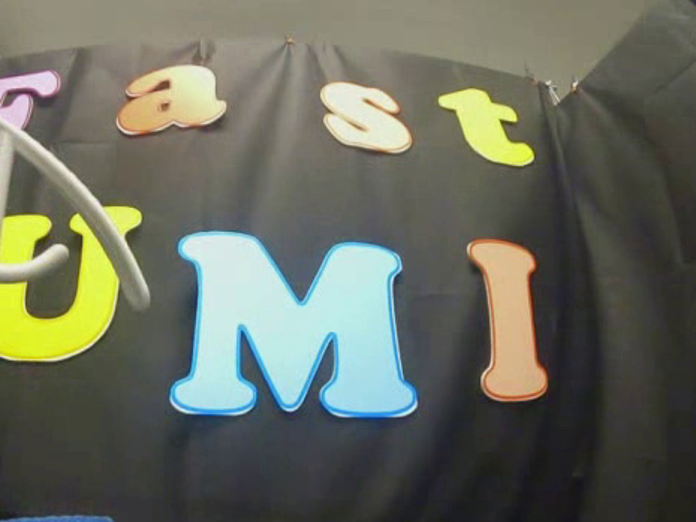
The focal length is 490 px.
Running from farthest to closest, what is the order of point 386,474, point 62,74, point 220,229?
point 62,74 > point 220,229 > point 386,474

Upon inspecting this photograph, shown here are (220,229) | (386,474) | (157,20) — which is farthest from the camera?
(157,20)

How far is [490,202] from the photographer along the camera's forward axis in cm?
88.2

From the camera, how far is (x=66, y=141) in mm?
805

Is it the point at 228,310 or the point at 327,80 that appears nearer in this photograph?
the point at 228,310

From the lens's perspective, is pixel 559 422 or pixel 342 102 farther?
pixel 342 102

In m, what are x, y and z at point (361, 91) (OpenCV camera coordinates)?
(0.060, -0.422, 1.017)

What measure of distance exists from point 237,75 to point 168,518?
97.7 centimetres

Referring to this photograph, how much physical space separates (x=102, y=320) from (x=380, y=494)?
1.592 feet

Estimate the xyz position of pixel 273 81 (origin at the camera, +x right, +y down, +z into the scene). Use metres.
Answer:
(-0.127, -0.450, 0.992)

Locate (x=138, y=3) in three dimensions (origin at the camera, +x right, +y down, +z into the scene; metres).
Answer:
(-0.910, -1.648, 2.094)

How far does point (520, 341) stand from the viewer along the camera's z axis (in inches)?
28.54

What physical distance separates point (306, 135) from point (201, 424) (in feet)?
2.025

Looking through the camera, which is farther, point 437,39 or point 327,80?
point 437,39

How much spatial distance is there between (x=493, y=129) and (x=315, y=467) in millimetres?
878

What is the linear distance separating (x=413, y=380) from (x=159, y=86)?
2.732 feet

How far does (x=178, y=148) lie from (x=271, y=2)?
6.442 feet

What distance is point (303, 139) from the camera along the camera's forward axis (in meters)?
0.882

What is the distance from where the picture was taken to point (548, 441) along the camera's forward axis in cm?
68.3

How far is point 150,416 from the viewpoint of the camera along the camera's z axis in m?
0.555

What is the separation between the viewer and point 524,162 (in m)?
0.988

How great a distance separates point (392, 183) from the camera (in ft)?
2.802

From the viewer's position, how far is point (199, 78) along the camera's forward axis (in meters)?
0.964
